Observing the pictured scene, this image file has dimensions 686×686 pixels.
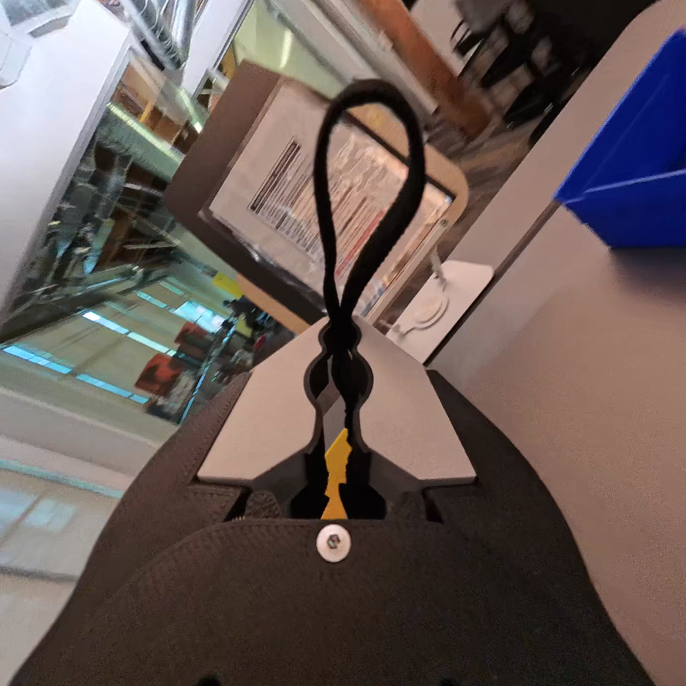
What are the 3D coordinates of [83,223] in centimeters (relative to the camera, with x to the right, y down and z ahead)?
(-303.7, -139.6, 337.2)

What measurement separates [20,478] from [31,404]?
0.60m

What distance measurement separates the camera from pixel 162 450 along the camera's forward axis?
0.07 m

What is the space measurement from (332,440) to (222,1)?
4387mm

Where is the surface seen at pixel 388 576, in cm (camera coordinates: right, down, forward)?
(0.7, 3.7, 4.6)

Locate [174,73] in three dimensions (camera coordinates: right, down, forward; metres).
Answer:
(-1.585, -2.539, 2.714)

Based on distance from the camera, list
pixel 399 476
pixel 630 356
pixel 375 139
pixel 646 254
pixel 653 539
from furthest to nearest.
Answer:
pixel 375 139 → pixel 646 254 → pixel 630 356 → pixel 653 539 → pixel 399 476

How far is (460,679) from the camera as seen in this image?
3.7cm

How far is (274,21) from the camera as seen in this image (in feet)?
10.50

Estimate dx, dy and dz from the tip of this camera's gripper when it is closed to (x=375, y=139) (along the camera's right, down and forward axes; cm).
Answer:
(4.8, -27.9, 26.2)

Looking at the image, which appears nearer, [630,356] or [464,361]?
[630,356]

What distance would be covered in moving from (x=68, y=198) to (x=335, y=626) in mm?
4043

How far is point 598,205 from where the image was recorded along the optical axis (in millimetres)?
292

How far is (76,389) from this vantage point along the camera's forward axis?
281.3 cm

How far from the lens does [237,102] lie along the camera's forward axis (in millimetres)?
464

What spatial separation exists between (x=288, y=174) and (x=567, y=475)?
499 mm

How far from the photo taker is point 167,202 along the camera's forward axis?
514mm

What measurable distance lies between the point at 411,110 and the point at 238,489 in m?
0.10

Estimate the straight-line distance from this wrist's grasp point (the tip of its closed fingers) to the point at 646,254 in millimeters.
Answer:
372

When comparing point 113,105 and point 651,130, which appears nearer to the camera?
point 651,130

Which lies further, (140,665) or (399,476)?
(399,476)

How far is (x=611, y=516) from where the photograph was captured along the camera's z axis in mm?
230

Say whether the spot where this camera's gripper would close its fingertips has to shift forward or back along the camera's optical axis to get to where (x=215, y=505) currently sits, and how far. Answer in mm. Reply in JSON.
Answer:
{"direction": "back", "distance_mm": 93}

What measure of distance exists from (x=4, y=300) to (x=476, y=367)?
3366 millimetres

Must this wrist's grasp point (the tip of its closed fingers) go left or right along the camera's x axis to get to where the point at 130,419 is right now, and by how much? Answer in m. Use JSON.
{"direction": "left", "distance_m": 2.191}

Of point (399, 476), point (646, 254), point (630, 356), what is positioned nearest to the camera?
point (399, 476)

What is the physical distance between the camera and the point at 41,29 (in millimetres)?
1779
